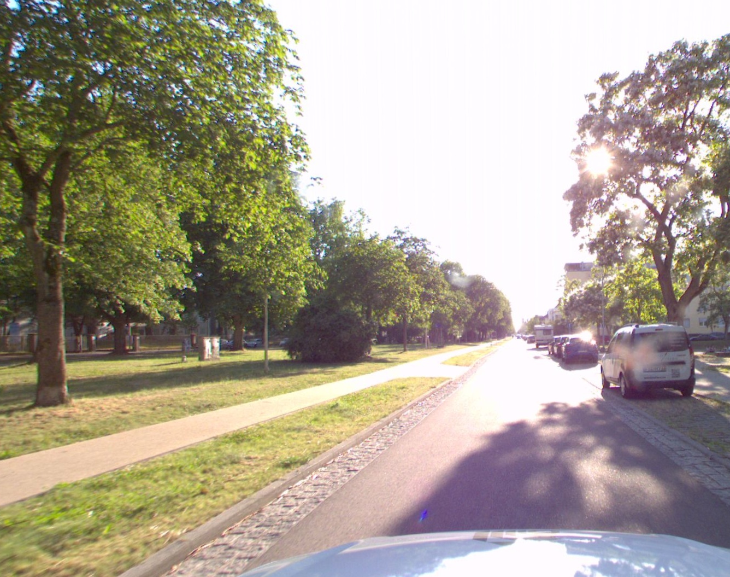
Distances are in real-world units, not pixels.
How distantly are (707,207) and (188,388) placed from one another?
20552 millimetres

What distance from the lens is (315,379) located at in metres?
18.3

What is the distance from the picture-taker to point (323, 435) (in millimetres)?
8418

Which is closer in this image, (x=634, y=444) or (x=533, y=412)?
(x=634, y=444)

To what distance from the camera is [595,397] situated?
12016 millimetres

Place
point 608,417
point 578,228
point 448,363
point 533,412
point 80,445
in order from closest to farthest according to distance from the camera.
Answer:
point 80,445
point 608,417
point 533,412
point 448,363
point 578,228

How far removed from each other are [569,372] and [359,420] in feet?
47.3

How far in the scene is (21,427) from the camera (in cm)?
926

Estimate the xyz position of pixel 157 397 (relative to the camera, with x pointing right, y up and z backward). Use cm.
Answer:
(-424, -236, -1289)

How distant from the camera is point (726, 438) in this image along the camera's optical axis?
641cm

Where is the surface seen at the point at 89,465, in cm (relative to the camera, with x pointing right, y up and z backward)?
(-295, -199, -688)

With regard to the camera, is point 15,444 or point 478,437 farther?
point 15,444

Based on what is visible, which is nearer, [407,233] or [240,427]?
[240,427]

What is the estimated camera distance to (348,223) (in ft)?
271

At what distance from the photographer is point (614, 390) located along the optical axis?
13268mm

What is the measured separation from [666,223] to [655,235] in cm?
168

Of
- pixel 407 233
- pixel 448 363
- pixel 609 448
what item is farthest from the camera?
pixel 407 233

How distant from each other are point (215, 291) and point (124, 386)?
102 feet

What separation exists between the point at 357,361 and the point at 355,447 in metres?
20.3

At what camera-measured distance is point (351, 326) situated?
27.2 meters

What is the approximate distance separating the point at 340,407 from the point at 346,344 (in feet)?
52.1

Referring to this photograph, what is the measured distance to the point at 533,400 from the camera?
11833 millimetres

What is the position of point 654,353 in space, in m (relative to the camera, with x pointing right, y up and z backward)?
(6.65, -1.44, -11.01)
